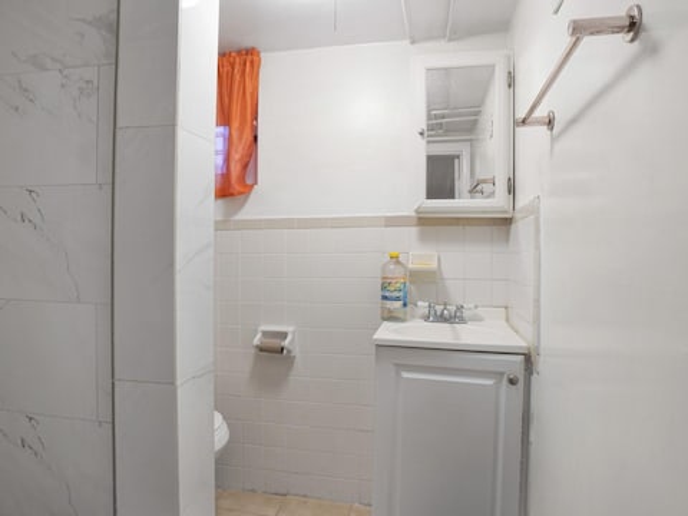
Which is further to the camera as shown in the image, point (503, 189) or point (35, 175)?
point (503, 189)

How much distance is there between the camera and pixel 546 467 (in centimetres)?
101

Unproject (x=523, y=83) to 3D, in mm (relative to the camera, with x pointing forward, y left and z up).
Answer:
(1385, -721, 695)

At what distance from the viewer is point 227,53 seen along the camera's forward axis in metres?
1.94

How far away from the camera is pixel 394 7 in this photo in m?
1.58

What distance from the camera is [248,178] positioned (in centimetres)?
195

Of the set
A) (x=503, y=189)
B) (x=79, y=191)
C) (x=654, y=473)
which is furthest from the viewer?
(x=503, y=189)

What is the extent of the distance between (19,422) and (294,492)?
1432 millimetres

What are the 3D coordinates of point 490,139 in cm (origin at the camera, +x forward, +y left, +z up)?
(161, -68, 55)

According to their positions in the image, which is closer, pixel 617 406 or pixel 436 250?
pixel 617 406

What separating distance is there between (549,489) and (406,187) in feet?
4.36

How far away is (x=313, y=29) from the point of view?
1.74 meters

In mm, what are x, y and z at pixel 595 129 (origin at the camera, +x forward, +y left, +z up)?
(705, -516, 263)

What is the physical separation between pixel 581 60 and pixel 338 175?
4.01 ft

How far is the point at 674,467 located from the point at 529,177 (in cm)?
104

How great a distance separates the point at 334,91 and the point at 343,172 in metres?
0.44

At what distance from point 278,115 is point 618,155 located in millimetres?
1670

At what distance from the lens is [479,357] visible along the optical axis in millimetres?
1239

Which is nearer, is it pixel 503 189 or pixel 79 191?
pixel 79 191

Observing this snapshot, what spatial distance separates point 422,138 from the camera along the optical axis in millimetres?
1678

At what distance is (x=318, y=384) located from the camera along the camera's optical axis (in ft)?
6.11

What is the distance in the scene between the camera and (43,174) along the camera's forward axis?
0.81 meters

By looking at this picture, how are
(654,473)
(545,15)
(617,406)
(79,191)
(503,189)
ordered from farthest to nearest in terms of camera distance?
(503,189)
(545,15)
(79,191)
(617,406)
(654,473)
